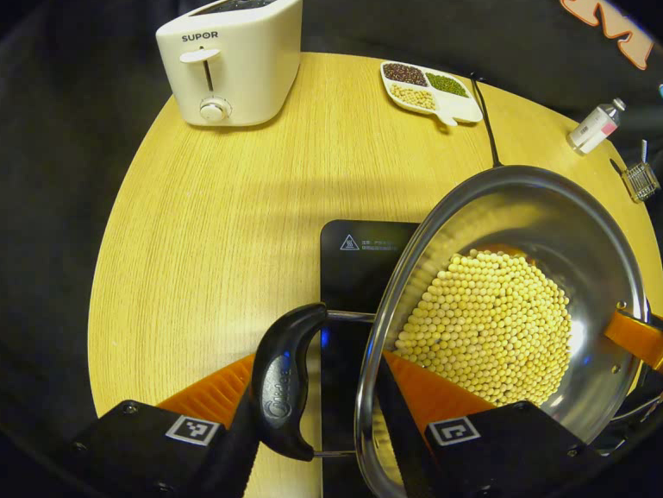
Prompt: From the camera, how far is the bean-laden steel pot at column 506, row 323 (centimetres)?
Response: 17.6 centimetres

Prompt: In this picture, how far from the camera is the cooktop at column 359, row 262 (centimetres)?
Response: 19.5 centimetres

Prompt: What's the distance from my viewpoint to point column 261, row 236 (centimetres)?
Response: 24.6 centimetres

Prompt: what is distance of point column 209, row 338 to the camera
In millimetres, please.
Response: 208 millimetres

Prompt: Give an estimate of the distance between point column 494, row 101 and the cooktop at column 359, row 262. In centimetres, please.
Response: 47.6 centimetres

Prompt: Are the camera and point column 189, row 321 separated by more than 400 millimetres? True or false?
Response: false

